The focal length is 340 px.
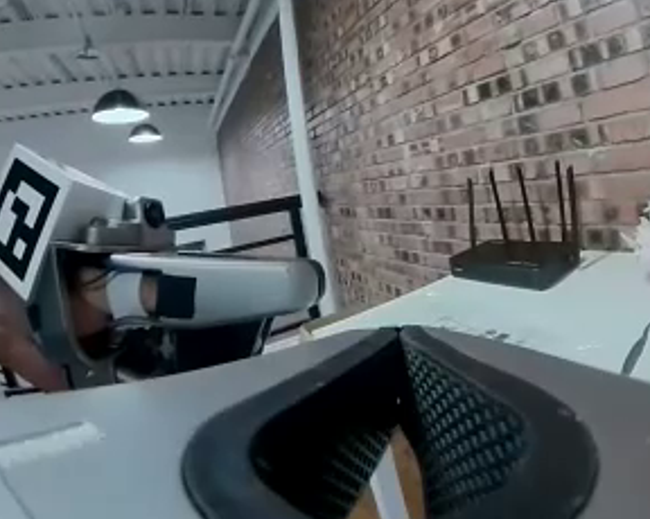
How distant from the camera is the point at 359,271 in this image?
1843 millimetres

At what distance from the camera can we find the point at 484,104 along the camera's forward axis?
0.816m

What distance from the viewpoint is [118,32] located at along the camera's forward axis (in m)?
2.610

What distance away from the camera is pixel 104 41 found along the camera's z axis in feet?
8.469

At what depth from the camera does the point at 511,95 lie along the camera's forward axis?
2.378 feet

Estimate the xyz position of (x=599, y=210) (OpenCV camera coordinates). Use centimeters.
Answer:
(61.1, -7.4, 61.5)

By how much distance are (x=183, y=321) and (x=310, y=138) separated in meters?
2.016

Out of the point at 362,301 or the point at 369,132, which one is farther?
the point at 362,301

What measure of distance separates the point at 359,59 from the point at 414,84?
0.410 meters

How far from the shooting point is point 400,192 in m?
1.318

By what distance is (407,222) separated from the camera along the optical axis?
1.329 metres

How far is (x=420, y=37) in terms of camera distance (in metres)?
0.948

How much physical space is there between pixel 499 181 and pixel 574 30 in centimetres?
45.5

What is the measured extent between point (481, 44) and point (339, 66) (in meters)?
0.917

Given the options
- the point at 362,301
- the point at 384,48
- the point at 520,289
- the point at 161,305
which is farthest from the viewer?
the point at 362,301

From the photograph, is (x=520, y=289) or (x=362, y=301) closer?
(x=520, y=289)

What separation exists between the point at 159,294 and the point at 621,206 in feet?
2.690

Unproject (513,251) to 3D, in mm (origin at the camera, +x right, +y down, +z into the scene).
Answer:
(408, 0, 686)

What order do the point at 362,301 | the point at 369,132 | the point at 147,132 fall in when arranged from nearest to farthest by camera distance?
1. the point at 369,132
2. the point at 362,301
3. the point at 147,132

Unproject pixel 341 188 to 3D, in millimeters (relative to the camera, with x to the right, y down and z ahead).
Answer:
(84, -372, 1793)

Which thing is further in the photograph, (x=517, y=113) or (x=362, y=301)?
(x=362, y=301)

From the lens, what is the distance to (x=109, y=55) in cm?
330.3

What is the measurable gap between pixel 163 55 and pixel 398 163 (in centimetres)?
379.4
